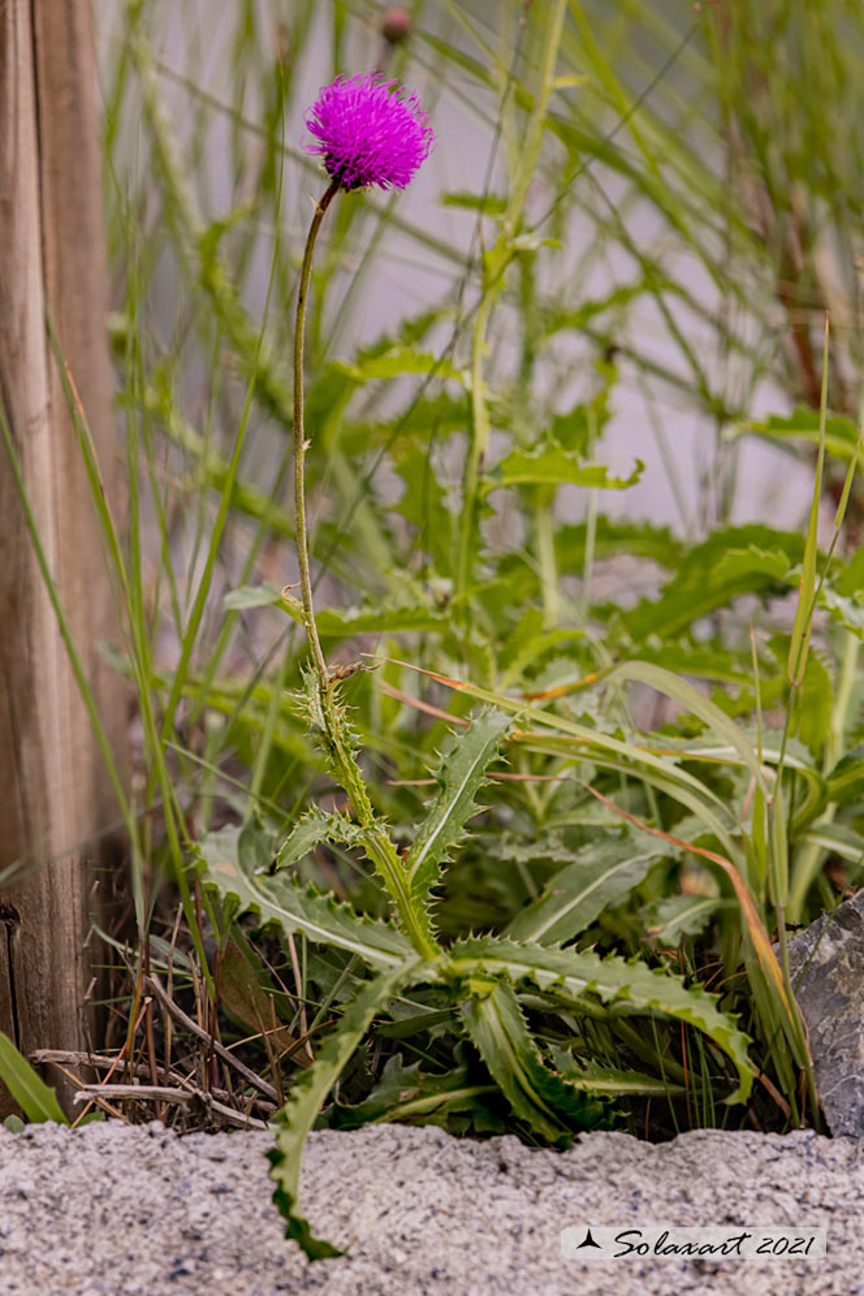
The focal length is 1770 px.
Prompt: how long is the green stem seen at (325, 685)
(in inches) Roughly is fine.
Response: 7 in.

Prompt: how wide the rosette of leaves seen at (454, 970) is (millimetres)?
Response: 149 mm.

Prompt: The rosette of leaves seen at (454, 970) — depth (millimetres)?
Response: 431 mm.

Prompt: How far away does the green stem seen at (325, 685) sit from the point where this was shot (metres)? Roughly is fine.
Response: 0.41 m.

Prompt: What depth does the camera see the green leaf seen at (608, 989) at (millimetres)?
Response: 432 mm.

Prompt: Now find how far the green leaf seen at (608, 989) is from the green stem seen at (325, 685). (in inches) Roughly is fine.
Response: 4 in.

